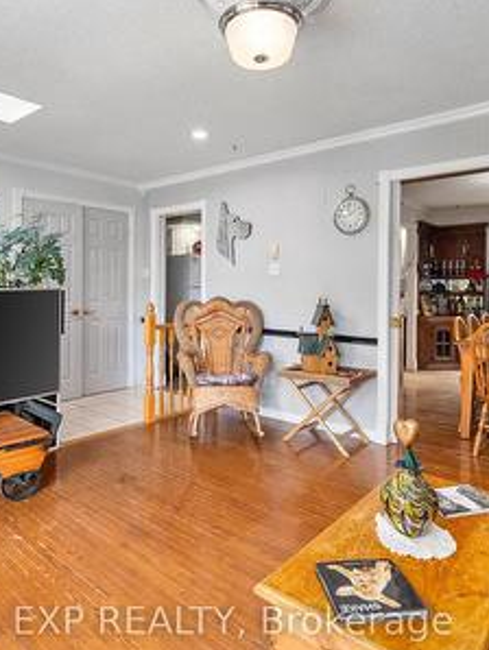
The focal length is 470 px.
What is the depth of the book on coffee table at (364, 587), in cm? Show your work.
Opposite edges: (316, 564), (427, 614)
Actual size ≈ 28.6 cm
Size in pixels = √((427 − 316)² + (614 − 564)²) = 122 px
Distance from the camera = focal length × actual size ÷ size in pixels = 470 × 28.6 ÷ 122 = 110.2 cm
